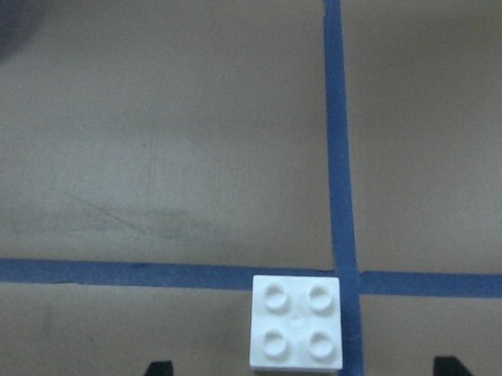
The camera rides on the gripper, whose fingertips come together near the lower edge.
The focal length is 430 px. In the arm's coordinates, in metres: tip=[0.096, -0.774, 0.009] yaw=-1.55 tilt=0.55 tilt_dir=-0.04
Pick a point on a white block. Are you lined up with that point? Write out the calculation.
White block: at (295, 310)
Spot straight below the gripper: (301, 372)
Error right in the picture: about -0.004 m
Error up in the picture: about 0.019 m
Picture right, in the arm's axes = (cos(yaw), sin(yaw)) = (cos(-1.55), sin(-1.55)) = (0.021, -1.000)
Picture up, in the arm's axes = (-sin(yaw), cos(yaw)) = (1.000, 0.021)
Move = error right * picture right + error up * picture up = -0.004 * (0.021, -1.000) + 0.019 * (1.000, 0.021) = (0.019, 0.004) m
New position = tip + move = (0.096, -0.774) + (0.019, 0.004) = (0.115, -0.770) m
Distance to move = sqrt(0.019^2 + 0.004^2) = 0.019 m
Lined up (within 0.02 m)? 0.019 < 0.02, so yes
